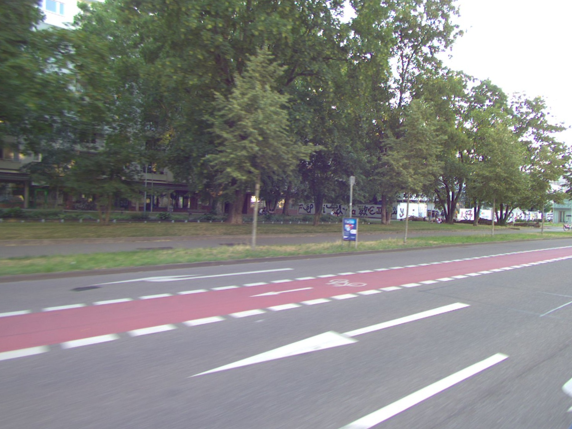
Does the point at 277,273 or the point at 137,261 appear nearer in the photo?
the point at 277,273

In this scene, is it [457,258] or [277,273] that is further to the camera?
[457,258]

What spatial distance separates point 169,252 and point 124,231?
4.31 m

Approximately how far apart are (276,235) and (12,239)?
10.7 m

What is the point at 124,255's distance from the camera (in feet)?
37.4

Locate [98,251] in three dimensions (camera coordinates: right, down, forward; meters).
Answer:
(-5.72, 1.10, 11.83)

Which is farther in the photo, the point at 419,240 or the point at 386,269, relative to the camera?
the point at 419,240

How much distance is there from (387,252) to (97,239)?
11.1 metres

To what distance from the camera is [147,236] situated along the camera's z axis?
15.5 m

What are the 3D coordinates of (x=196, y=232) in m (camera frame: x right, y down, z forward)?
(-4.01, 0.78, 17.25)

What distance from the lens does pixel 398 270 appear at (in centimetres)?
1016

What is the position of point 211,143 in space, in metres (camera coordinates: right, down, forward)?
(-3.13, -2.89, 16.11)

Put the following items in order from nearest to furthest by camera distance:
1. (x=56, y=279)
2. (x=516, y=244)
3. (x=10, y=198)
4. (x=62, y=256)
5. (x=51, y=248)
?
(x=56, y=279) → (x=62, y=256) → (x=51, y=248) → (x=516, y=244) → (x=10, y=198)

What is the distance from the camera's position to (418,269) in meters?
10.4

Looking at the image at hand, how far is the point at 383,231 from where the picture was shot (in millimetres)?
24154

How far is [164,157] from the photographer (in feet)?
62.2

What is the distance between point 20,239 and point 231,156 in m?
7.55

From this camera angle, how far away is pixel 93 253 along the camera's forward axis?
11706mm

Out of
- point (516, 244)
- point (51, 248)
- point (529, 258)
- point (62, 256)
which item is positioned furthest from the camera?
point (516, 244)

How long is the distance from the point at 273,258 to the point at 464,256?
23.6 feet

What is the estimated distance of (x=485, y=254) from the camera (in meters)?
14.6

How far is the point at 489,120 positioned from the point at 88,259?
3531 centimetres

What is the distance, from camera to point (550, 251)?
15842 mm
